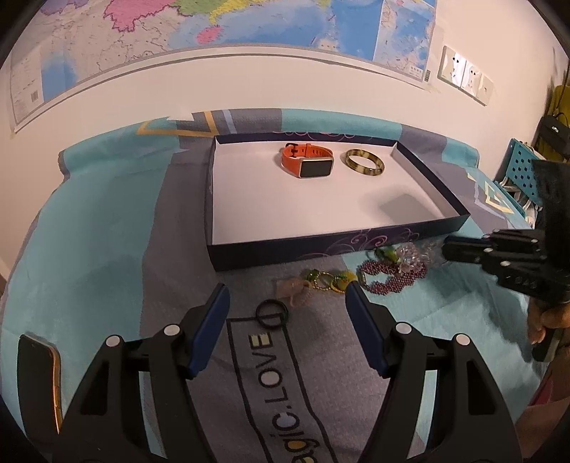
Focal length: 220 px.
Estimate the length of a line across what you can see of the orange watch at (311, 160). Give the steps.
Physical size: about 6.3 cm
Opposite edges: (281, 159), (333, 161)
Size in pixels = sqrt((333 - 281)^2 + (161 - 159)^2) = 52 px
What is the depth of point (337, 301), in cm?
15.6
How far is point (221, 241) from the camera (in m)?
0.179
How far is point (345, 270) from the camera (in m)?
0.176
